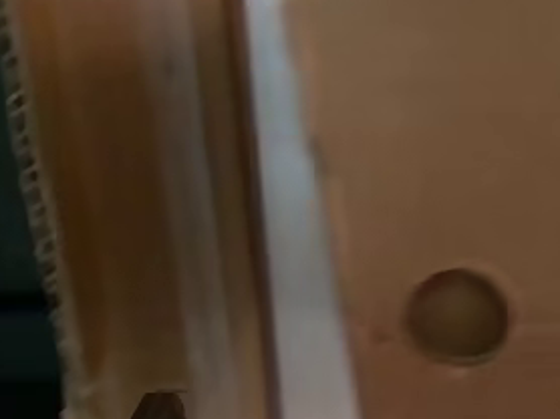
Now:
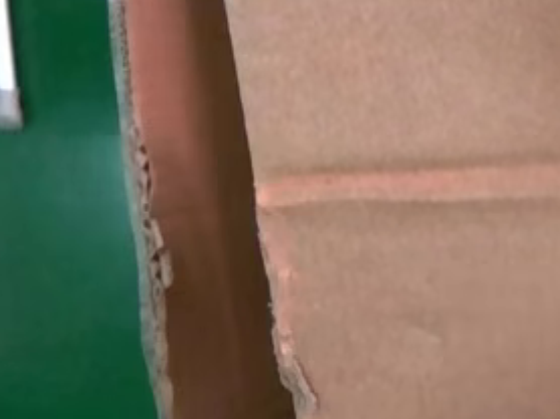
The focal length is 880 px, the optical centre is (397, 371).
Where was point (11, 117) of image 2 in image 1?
out of view
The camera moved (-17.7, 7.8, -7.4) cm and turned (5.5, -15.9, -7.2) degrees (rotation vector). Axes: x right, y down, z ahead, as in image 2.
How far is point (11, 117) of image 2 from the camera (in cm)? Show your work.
Same point in image 1: out of view, so can't triangulate
Depth ≈ 132.2 cm
